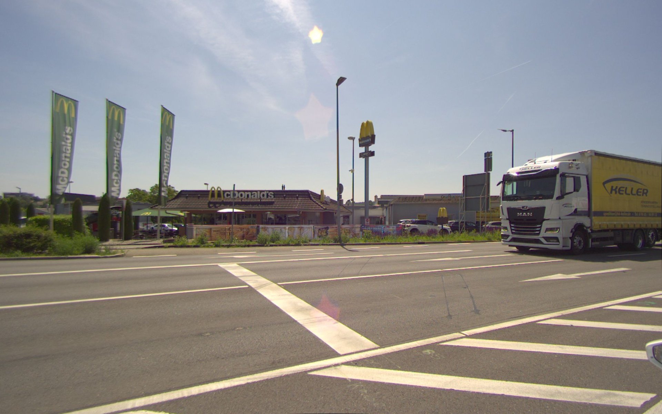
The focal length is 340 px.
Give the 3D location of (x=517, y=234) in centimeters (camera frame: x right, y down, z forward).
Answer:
(751, 96, 1387)

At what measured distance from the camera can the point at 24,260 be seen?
11.1 m

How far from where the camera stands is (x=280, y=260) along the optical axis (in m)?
11.2

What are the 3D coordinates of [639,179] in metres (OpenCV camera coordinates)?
(14.02, -1.30, 15.58)

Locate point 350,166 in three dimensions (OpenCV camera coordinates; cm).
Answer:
(137, -331, 2734)

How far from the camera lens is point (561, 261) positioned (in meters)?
11.0

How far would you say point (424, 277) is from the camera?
8.15 metres

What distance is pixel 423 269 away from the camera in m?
9.19

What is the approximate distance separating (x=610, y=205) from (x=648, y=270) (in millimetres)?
6056

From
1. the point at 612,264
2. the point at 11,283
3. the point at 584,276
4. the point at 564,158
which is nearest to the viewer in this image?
the point at 11,283

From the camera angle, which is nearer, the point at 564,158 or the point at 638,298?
the point at 638,298

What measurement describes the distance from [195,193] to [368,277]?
28447mm

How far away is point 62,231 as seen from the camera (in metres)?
22.9

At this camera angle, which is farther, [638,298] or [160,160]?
[160,160]

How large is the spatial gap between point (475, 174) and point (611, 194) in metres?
9.17

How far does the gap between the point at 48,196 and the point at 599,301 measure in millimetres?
27384

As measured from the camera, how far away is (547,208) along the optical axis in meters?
12.9

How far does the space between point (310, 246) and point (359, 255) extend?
4.80 meters

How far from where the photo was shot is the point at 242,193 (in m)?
31.9

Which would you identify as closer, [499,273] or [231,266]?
[499,273]

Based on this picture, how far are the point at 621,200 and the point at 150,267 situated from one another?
1855 centimetres

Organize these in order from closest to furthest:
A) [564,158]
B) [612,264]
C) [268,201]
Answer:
[612,264] < [564,158] < [268,201]

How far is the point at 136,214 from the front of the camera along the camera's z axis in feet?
118
